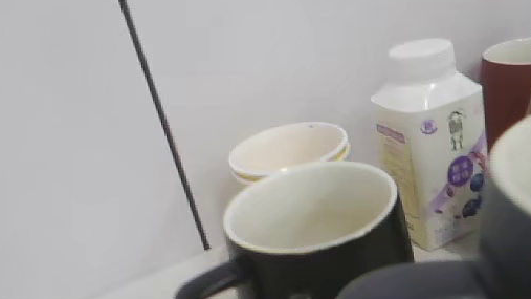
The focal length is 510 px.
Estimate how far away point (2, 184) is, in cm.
30.8
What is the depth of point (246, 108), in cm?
36.4
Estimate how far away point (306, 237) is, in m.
0.28
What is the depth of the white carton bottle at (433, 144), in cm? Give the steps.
True size ≈ 12.7 cm
Edges: (419, 41), (447, 242)
Apparent size = √((447 - 419)² + (242 - 41)²) = 203 px
Depth = focal length × true size / apparent size = 510 × 12.7 / 203 = 31.9 cm
